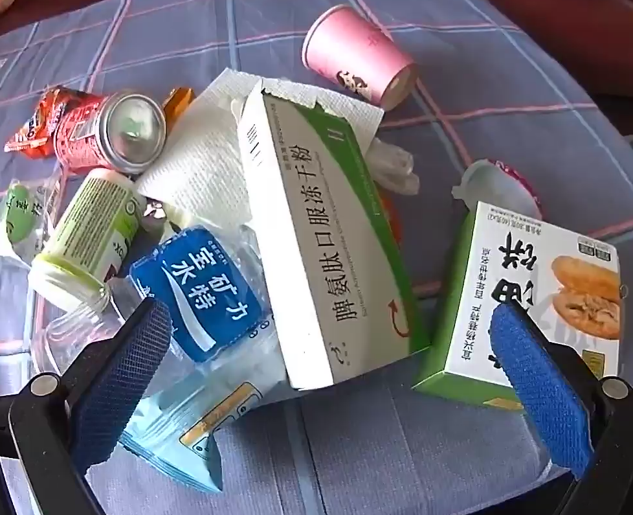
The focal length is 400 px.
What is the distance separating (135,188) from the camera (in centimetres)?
23.6

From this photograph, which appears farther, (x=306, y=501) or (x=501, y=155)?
(x=501, y=155)

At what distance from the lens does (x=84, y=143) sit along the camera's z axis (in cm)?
22.2

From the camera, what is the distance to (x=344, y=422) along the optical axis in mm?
204

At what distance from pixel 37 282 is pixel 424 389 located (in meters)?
0.23

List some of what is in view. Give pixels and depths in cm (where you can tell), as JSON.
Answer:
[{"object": "bench", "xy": [404, 454], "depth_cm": 19.4}, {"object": "burger carton", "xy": [527, 298]}, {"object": "red can", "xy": [107, 137], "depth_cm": 21.5}, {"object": "blue water-bottle label", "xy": [204, 292]}, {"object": "green-capped bottle", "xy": [87, 237], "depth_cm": 20.8}]

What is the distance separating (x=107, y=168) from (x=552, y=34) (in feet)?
2.54

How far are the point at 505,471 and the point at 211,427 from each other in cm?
16.0

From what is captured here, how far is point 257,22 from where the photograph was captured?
0.41m

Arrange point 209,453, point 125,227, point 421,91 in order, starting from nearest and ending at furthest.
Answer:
point 209,453, point 125,227, point 421,91

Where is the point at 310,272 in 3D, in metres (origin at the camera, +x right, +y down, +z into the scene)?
(-0.003, 0.006, 0.169)

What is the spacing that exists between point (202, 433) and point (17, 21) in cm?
96.3

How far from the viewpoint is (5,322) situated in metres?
0.22

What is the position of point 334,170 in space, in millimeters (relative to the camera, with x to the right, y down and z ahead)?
(9, -45, 204)

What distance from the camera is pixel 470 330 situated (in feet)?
0.55

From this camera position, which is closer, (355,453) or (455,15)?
(355,453)

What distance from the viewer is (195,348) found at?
183mm

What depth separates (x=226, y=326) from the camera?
0.19 metres
